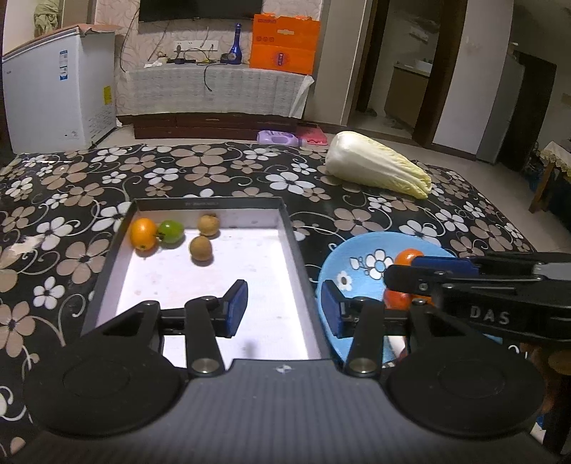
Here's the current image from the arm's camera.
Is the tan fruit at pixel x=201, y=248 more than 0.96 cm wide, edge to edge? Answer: yes
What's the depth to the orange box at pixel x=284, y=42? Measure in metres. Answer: 1.382 m.
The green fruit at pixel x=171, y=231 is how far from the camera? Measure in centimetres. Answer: Estimated at 26.7 cm.
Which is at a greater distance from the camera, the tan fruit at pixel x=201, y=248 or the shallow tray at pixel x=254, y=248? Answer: That would be the shallow tray.
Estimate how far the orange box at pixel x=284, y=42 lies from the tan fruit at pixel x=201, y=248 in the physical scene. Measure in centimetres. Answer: About 161.5 cm.
